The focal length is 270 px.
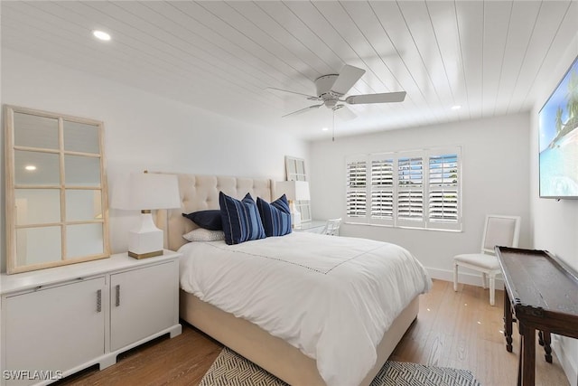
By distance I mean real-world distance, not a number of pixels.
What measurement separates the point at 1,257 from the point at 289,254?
2116 mm

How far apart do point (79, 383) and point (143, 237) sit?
106 centimetres

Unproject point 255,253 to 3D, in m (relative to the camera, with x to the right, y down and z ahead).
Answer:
(-0.29, 0.51, 2.25)

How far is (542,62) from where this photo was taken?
6.97ft

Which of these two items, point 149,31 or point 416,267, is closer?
point 149,31

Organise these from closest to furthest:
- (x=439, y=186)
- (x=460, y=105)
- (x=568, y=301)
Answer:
(x=568, y=301), (x=460, y=105), (x=439, y=186)

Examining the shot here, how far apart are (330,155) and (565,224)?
3.63 meters

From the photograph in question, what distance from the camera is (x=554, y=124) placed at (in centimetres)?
194

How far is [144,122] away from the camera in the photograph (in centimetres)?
279

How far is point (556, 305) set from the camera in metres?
1.28

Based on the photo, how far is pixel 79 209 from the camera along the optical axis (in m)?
2.29

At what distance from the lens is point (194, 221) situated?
299 centimetres

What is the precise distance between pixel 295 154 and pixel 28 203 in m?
3.76

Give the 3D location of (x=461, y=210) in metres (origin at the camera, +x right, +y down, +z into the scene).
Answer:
(2.55, 0.25, 3.94)

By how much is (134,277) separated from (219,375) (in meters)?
1.02

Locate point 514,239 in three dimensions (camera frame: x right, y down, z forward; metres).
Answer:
(2.86, 0.58, 3.37)

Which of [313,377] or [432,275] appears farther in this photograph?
[432,275]

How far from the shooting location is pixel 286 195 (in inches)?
162

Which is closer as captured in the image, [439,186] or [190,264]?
[190,264]

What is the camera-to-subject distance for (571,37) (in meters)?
1.77

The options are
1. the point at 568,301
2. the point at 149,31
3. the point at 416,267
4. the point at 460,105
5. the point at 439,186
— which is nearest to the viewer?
the point at 568,301

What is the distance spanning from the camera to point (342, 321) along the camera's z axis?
4.97 feet

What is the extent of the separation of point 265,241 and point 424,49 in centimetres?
213
